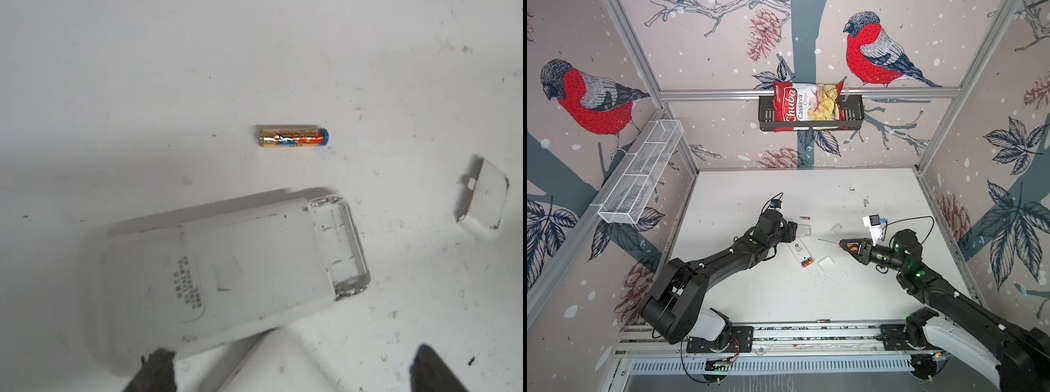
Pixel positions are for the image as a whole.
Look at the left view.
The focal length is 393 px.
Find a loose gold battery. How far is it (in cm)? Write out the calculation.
Position in the image: (292, 137)
Edge pixels: (256, 135), (328, 135)
Span in pixels = 328 − 256 = 72 px
Real span ≈ 4.5 cm
Depth = focal length × real span ÷ span in pixels = 393 × 4.5 ÷ 72 = 24.6 cm
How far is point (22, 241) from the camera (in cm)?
17.4
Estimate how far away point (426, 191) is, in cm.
26.1
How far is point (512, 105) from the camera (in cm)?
32.6
